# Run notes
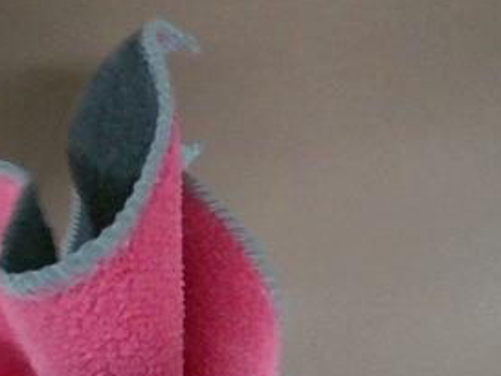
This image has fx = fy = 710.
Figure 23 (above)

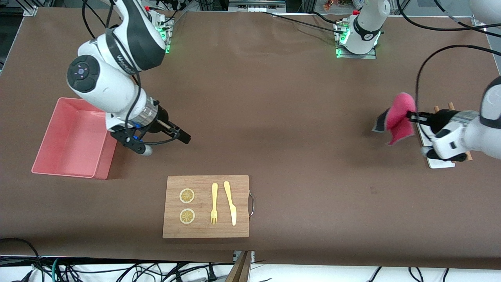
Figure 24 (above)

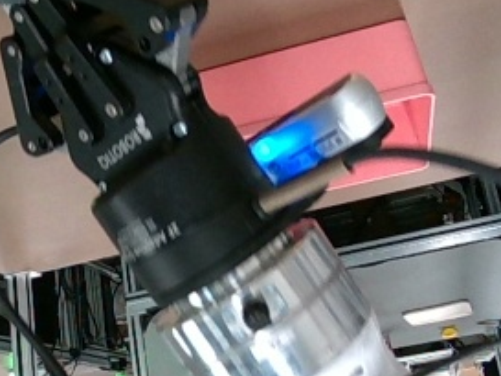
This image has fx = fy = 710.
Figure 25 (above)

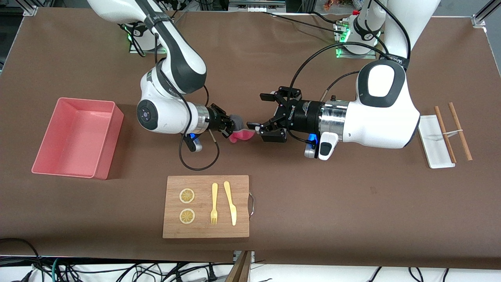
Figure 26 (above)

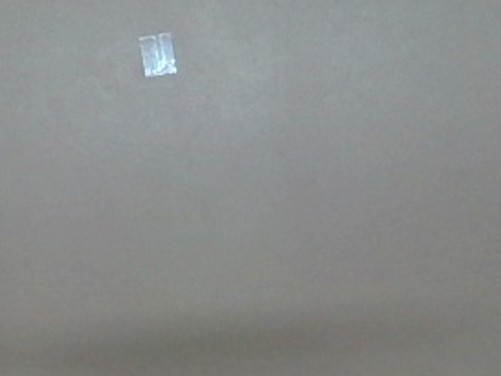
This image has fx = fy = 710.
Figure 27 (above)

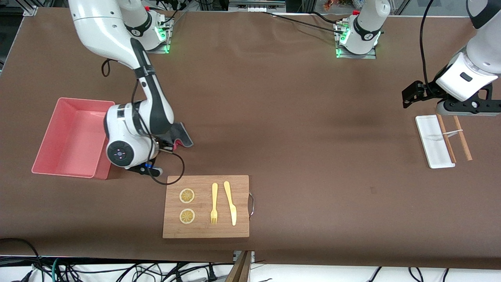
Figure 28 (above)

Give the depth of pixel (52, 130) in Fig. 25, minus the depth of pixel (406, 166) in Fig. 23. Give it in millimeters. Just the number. -92
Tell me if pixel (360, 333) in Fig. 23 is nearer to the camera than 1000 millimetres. Yes.
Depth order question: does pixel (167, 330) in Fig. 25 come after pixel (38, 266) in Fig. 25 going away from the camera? No.
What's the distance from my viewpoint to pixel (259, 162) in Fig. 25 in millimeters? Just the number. 385
